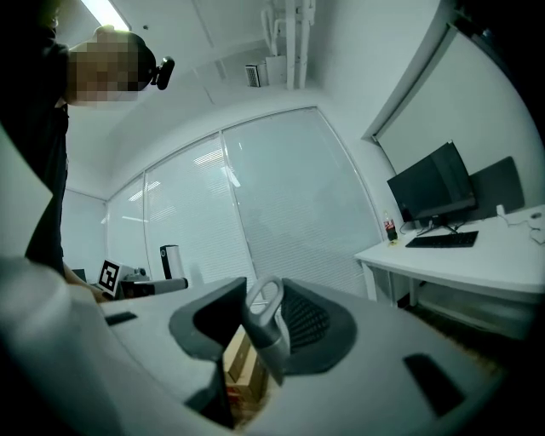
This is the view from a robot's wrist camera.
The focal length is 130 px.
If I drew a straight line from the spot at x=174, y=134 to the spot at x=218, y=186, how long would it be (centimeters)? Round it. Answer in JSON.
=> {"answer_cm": 116}
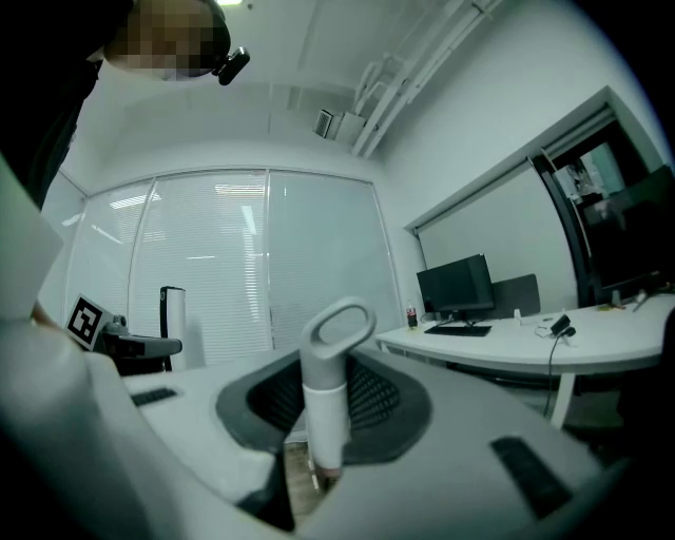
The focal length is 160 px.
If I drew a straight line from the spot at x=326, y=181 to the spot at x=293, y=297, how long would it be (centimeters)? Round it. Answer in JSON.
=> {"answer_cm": 119}
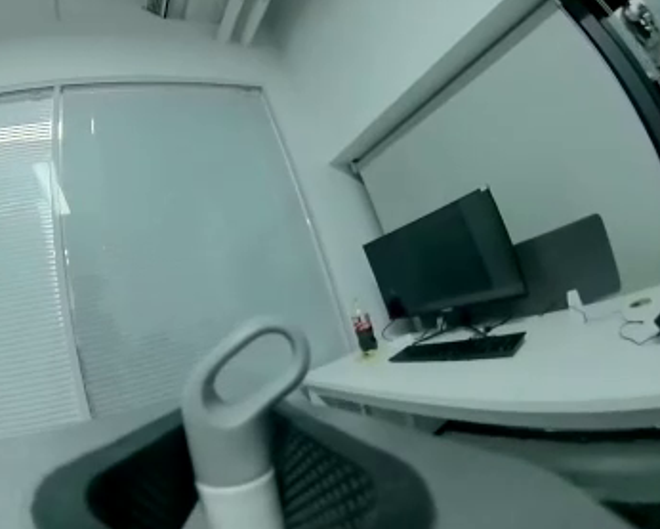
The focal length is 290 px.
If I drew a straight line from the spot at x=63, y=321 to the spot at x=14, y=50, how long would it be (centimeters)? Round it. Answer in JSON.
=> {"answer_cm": 155}
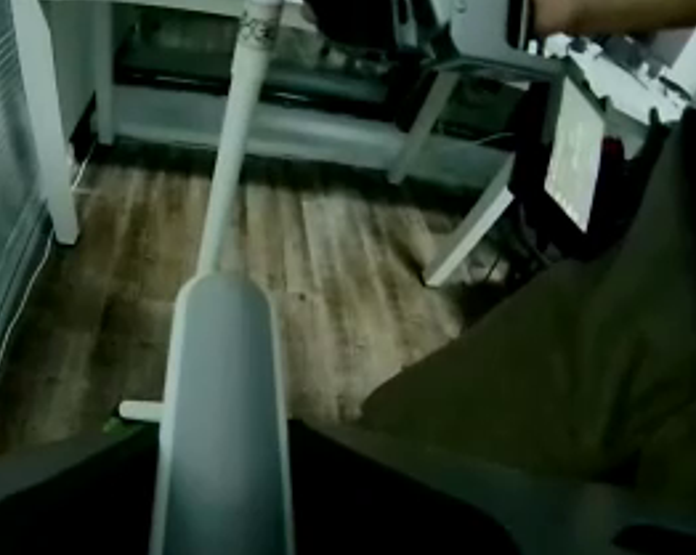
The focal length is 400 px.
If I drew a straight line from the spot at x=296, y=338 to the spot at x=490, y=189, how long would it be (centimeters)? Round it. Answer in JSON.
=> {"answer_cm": 70}
